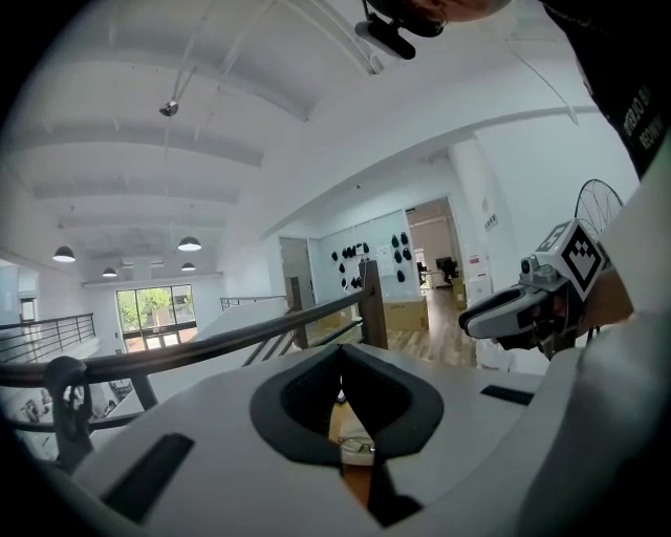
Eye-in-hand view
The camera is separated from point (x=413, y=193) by 285.0 centimeters.
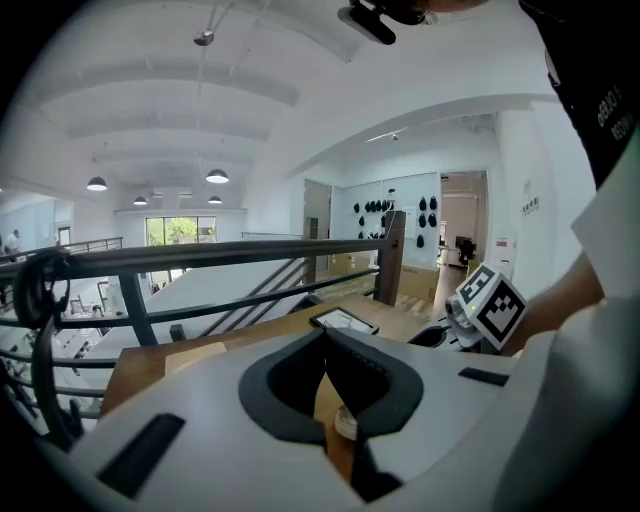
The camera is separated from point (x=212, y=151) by 316.9 centimeters.
